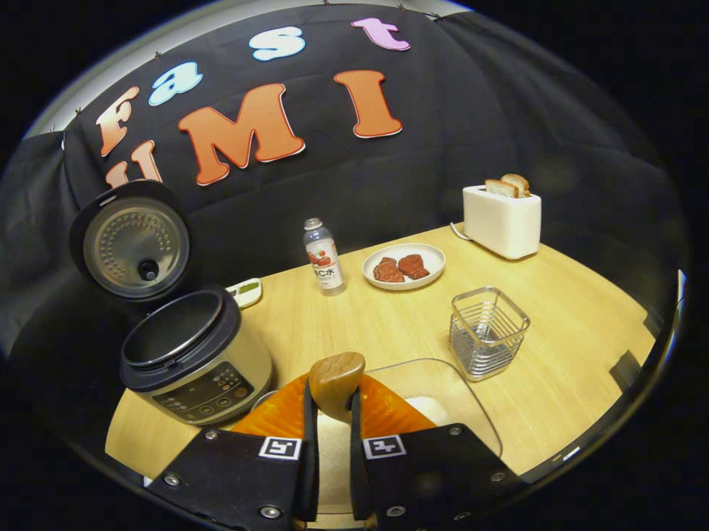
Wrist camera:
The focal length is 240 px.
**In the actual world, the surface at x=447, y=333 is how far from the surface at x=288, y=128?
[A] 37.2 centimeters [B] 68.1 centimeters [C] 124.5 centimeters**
B

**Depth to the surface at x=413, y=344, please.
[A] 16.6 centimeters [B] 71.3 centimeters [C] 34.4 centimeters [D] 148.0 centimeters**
C

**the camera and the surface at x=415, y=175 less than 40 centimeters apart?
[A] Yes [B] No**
B

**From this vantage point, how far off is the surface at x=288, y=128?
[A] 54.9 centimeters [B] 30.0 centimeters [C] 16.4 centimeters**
A

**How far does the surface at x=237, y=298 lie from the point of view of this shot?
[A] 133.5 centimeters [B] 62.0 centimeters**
B

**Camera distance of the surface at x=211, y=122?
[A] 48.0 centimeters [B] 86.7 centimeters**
A

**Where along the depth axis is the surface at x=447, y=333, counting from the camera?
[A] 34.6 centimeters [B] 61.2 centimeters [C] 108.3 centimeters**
A

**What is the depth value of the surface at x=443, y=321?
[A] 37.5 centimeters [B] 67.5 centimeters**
A

